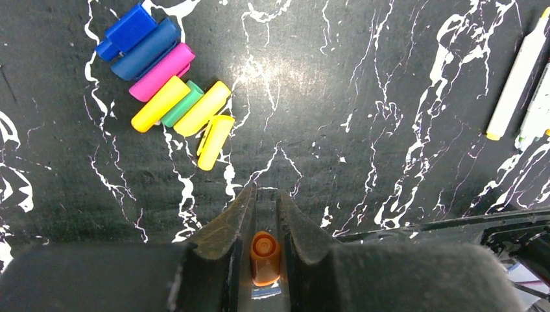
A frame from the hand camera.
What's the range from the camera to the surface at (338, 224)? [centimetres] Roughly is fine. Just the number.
29
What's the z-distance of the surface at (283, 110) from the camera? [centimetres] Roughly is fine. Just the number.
20
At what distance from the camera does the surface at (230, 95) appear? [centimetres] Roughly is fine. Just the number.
19
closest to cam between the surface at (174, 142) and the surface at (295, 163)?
surface at (174, 142)
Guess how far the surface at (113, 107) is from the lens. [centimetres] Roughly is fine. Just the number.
17
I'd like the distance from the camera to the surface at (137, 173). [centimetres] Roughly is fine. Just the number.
20
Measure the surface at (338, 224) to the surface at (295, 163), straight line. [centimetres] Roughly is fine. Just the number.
10
